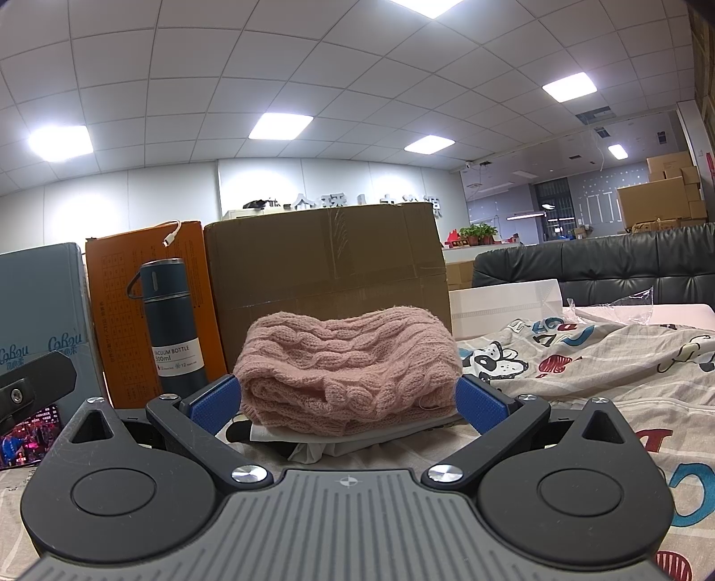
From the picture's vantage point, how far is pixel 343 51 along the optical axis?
2.071m

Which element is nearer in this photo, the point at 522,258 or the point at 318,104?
the point at 522,258

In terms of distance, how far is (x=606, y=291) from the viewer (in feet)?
3.878

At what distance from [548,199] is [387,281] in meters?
6.536

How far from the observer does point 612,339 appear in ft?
0.995

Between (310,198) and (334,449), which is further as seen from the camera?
(310,198)

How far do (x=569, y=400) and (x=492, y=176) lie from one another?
20.607 ft

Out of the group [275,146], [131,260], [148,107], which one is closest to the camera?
[131,260]

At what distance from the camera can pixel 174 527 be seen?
40 millimetres

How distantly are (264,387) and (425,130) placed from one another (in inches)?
171.78

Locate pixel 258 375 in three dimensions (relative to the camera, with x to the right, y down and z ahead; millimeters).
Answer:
(-67, 59, 242)

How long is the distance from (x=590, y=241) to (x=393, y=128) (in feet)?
10.201

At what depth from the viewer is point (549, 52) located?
1.930 meters

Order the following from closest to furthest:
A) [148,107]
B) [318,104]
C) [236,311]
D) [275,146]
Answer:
1. [236,311]
2. [148,107]
3. [318,104]
4. [275,146]

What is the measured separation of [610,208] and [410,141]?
4.239 m

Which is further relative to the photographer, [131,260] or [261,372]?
[131,260]

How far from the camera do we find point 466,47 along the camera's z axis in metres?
2.047

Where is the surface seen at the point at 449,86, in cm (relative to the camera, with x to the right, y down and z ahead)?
(101.6, -209.6, 272.9)

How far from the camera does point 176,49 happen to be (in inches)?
62.01

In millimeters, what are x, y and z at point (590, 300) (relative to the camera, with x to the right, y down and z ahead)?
(1141, 14, 1260)

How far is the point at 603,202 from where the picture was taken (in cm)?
487.3

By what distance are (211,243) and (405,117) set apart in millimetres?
3688

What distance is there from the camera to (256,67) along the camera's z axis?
6.858 feet
